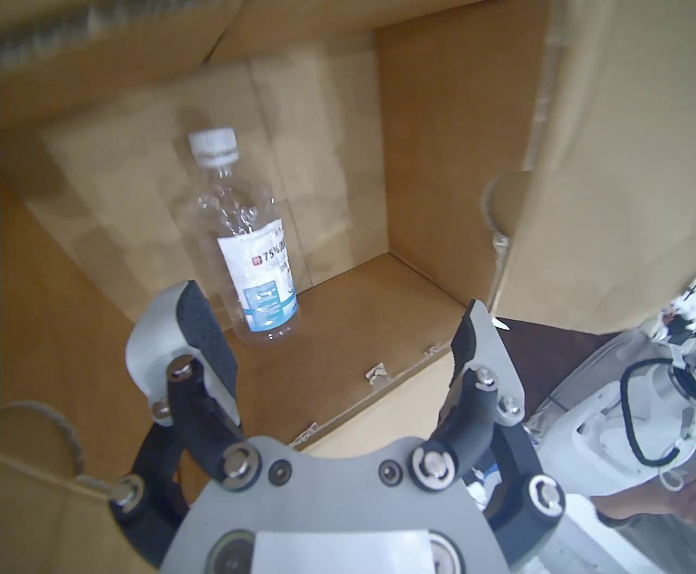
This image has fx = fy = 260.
How far is the bottle seen at x=237, y=226 from where the picture was taken (cm)? Return JSON. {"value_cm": 18.9}
